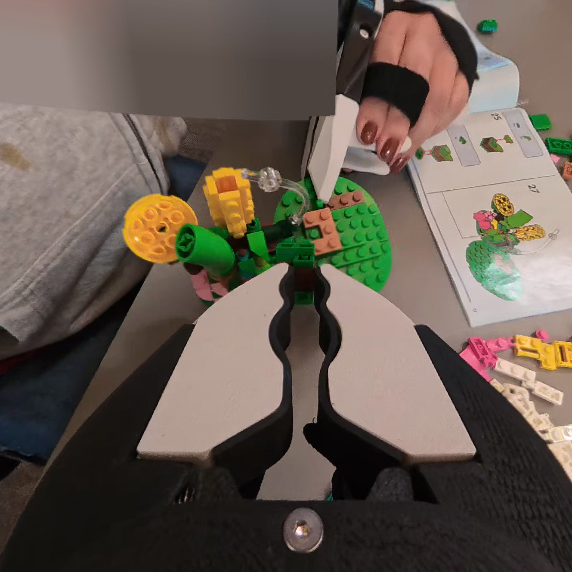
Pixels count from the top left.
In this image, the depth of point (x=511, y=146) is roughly 29 cm.
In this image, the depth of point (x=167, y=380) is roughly 8 cm.
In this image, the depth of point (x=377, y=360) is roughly 8 cm.
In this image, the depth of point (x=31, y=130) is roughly 19 cm.
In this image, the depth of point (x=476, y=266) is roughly 25 cm.
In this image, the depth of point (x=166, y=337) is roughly 23 cm.
